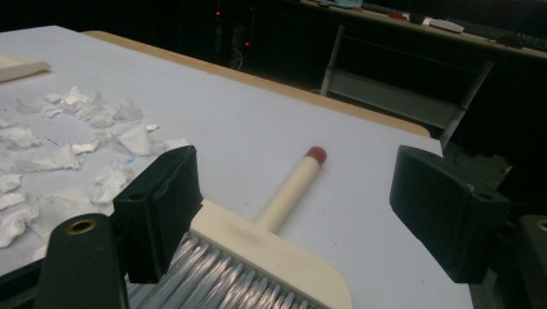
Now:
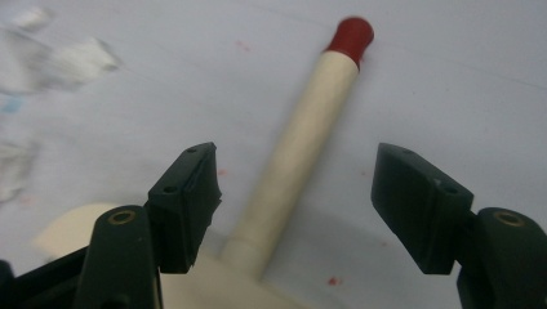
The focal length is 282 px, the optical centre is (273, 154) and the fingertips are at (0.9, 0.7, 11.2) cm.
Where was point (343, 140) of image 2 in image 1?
[312, 196]
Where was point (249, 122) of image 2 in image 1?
[262, 184]
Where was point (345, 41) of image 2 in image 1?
[313, 154]
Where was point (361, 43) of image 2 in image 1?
[321, 155]
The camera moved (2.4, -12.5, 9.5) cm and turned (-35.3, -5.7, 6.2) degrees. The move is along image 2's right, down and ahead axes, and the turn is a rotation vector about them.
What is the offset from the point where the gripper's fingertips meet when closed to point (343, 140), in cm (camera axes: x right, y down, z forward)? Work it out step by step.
Same point in image 1: (312, 196)
Lens distortion: small
Corrected for the turn = (312, 196) rotated by (35.3, 5.7, -6.2) degrees = (343, 3)
Shift in y = 3 − 140 = -137 px
Pixels from centre = 3 − 154 = -151 px
Depth = (focal length × move down − pixels from centre × move ahead) ÷ shift = (282 × (-12.5) − (-151) × 9.5) ÷ (-137) = (-3525 − (-1434.5)) ÷ (-137) = -2090.5 ÷ (-137) = 15.3 cm
Right of the camera = (x − centre x) × depth ÷ focal length = (343 − 273) × 15.3 ÷ 282 = 3.8 cm
Down from the camera = (y − centre y) × depth ÷ focal length = (140 − 154) × 15.3 ÷ 282 = -0.8 cm
From the fingertips = (right, down, depth) − fingertips = (3.8, -0.8, 15.3) − (0.9, 0.7, 11.2) = (2.9, -1.5, 4.1) cm
Between the fingers? no
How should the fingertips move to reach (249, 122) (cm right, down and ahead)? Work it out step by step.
Same point in image 1: (262, 184)
Lens distortion: small
Corrected for the turn = (262, 184) rotated by (35.3, 5.7, -6.2) degrees = (285, -4)
Shift in y = -4 − 122 = -126 px
Pixels from centre = -4 − 154 = -158 px
Depth = (focal length × move down − pixels from centre × move ahead) ÷ shift = (282 × (-12.5) − (-158) × 9.5) ÷ (-126) = (-3525 − (-1501)) ÷ (-126) = -2024 ÷ (-126) = 16.1 cm
Right of the camera = (x − centre x) × depth ÷ focal length = (249 − 273) × 16.1 ÷ 282 = -1.4 cm
Down from the camera = (y − centre y) × depth ÷ focal length = (122 − 154) × 16.1 ÷ 282 = -1.8 cm
From the fingertips = (right, down, depth) − fingertips = (-1.4, -1.8, 16.1) − (0.9, 0.7, 11.2) = (-2.3, -2.5, 4.9) cm
Between the fingers? no
